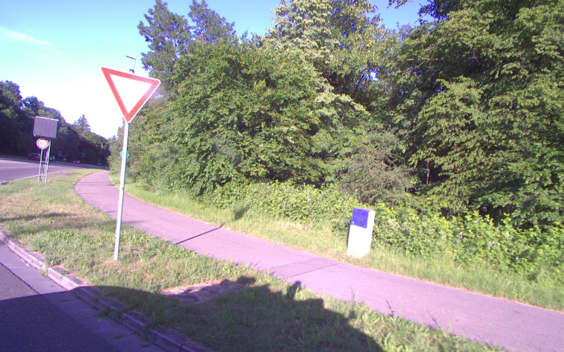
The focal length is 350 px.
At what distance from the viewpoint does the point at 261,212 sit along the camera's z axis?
11723 mm

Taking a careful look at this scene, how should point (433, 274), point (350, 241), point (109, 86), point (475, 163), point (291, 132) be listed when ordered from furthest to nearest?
1. point (291, 132)
2. point (475, 163)
3. point (350, 241)
4. point (433, 274)
5. point (109, 86)

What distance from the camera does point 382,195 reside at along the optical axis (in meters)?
13.4

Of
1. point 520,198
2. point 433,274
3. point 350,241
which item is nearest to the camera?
point 433,274

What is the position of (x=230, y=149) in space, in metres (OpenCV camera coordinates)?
(-2.07, -1.01, 14.14)

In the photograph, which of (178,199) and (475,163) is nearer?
(475,163)

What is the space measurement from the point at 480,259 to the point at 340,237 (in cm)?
349

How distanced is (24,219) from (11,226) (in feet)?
4.71

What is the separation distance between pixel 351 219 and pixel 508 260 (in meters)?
4.07

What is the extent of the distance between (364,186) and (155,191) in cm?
1243

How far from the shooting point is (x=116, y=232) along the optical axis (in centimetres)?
773

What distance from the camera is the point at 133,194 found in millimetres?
18912

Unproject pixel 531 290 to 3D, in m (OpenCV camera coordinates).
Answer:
(4.50, 1.98, 5.86)

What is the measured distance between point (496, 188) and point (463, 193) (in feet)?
3.61

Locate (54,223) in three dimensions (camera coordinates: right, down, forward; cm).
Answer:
(-527, 107, 832)

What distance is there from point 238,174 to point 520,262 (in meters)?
10.9

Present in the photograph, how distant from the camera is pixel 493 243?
7.42 metres

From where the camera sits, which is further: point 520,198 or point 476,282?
point 520,198

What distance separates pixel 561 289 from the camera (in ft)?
19.6

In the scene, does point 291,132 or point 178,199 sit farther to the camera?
point 178,199

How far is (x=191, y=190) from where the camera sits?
15876 mm

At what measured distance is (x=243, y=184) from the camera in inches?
559

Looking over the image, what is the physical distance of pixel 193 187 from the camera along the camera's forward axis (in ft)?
57.2
